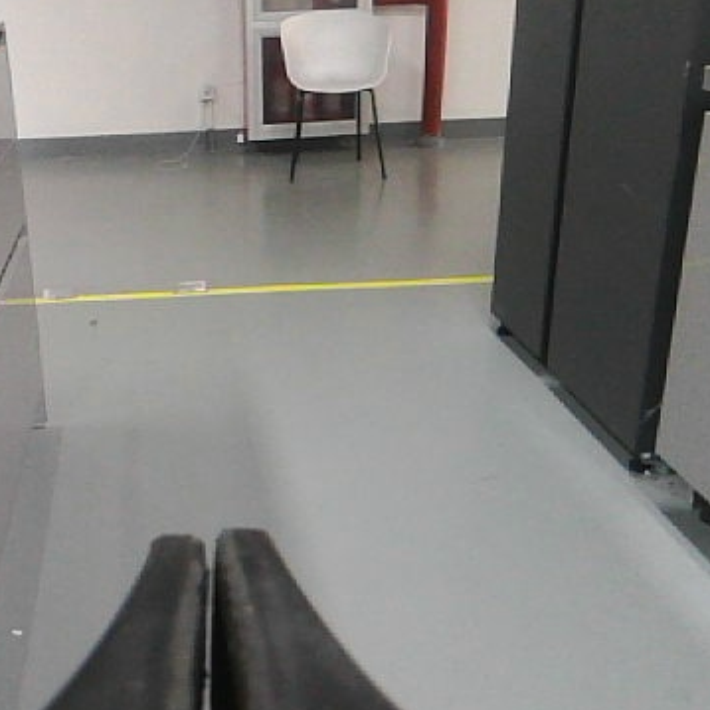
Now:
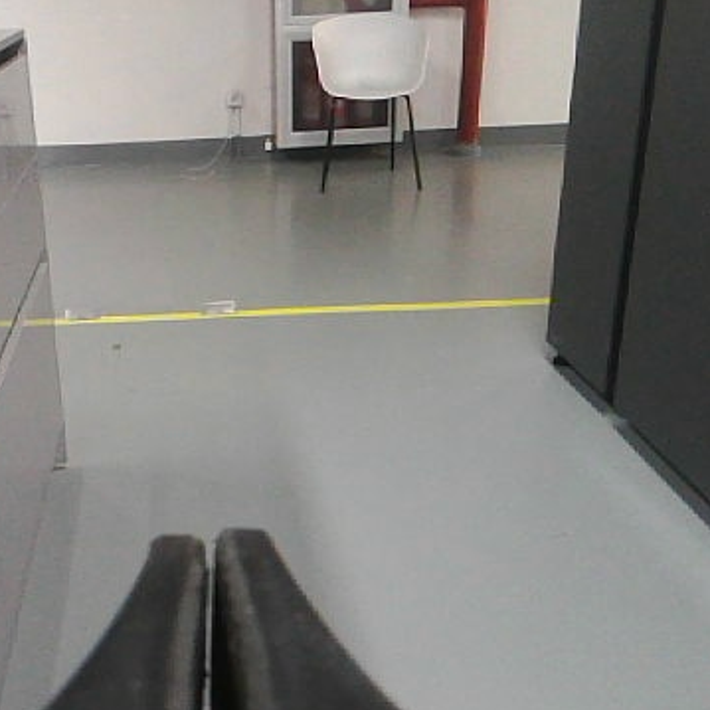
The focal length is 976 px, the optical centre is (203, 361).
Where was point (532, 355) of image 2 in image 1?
[480, 326]
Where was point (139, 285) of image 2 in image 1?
[115, 268]
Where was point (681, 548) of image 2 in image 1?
[598, 487]
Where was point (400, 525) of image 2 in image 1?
[350, 471]
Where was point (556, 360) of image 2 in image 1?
[500, 330]
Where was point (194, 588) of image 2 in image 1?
on the gripper
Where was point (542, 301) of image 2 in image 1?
[489, 278]
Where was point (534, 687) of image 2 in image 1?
[460, 600]
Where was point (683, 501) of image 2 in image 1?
[604, 448]
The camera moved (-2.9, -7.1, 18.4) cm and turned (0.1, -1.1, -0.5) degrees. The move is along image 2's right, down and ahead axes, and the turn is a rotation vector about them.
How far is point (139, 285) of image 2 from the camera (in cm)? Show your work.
In image 1: (115, 268)
Lens distortion: small
Corrected for the turn = (115, 268) rotated by (-0.1, 1.1, 0.5) degrees = (135, 269)
Parallax in y = 269 - 285 = -16 px
Pixels from centre = 269 - 361 = -92 px
Depth = (focal length * move down - pixels from centre * move ahead) / parallax = (976 * (-7.1) - (-92) * 18.4) / (-16) = (-6929.6 - (-1692.8)) / (-16) = -5236.8 / (-16) = 327.3 cm
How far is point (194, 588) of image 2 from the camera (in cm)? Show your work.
In image 1: it moves with the camera, so can't triangulate
Depth ≈ 10.1 cm
